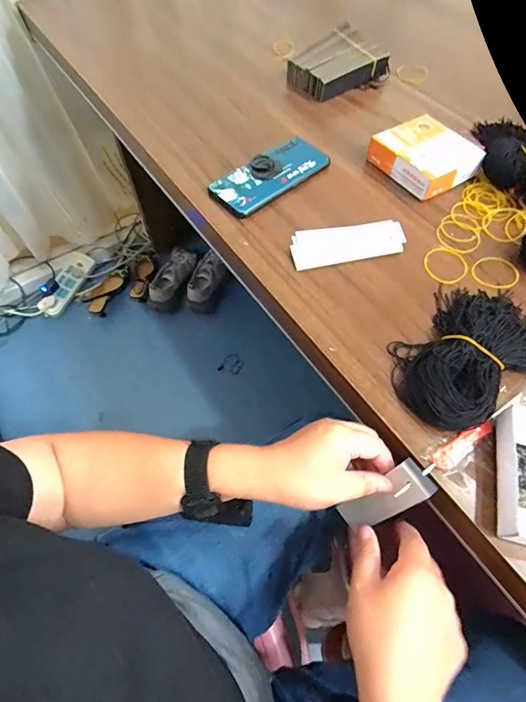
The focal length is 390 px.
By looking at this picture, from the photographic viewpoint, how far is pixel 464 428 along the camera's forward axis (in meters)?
0.340

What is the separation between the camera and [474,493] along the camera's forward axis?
0.322m

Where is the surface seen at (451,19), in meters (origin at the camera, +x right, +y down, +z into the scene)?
(0.477, -0.840, 0.993)

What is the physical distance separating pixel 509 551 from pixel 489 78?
128.6 cm

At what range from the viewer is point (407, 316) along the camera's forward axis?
0.407 meters

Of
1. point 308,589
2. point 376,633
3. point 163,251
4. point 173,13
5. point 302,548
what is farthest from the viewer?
point 163,251

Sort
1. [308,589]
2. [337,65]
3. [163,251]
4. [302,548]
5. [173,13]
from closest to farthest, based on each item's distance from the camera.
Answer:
[302,548], [337,65], [308,589], [173,13], [163,251]

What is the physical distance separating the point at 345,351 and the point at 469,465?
0.146m

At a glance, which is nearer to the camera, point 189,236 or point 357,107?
point 357,107

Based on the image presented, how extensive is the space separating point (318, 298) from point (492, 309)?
17.0 centimetres

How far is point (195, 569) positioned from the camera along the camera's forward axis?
0.416 meters

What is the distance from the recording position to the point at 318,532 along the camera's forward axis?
0.458 meters

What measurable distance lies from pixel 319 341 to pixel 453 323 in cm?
13.1

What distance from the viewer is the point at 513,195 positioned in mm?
490

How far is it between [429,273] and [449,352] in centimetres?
12.5

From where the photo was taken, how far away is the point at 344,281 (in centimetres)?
43.5

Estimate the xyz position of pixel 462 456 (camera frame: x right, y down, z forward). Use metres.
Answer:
(0.170, 0.090, 0.335)

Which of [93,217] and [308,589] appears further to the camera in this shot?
[93,217]

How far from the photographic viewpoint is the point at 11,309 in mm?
1302

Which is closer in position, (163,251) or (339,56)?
(339,56)

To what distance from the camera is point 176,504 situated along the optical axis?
347 mm

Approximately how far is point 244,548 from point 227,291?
3.214 ft

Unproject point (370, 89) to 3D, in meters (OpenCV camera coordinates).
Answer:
(0.170, -0.414, 0.620)
